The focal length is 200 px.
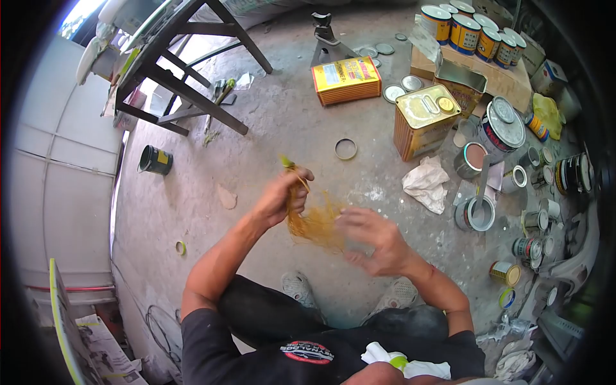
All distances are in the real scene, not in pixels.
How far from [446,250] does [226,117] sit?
97.3 cm

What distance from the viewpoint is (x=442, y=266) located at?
52.7 cm

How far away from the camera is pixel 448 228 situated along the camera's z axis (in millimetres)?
548

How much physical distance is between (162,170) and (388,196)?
1.33m

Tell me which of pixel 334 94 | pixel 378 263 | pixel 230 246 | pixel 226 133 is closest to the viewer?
pixel 378 263

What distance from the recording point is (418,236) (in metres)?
0.58

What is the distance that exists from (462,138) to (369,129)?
0.38m

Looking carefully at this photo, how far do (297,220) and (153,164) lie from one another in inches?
46.44

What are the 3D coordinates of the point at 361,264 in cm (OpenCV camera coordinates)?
(7.1, 9.8, 27.0)

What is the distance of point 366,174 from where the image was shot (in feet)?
2.23

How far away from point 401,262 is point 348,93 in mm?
644

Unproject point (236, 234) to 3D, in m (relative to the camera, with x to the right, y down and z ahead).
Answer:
(-0.135, 0.067, 0.326)

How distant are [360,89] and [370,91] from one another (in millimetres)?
45

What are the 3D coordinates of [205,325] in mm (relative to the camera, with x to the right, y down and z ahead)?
(-163, 198, 220)

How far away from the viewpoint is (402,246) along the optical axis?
27.9 centimetres

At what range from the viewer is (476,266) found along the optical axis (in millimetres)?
478

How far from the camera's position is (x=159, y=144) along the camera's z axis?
1.21 m

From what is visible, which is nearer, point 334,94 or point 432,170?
point 432,170

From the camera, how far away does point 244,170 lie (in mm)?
856

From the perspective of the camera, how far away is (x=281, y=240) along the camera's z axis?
743mm

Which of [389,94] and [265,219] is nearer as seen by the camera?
[265,219]

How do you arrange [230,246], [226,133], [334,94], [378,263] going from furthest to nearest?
[226,133] → [334,94] → [230,246] → [378,263]

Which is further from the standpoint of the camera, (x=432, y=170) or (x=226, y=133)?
(x=226, y=133)
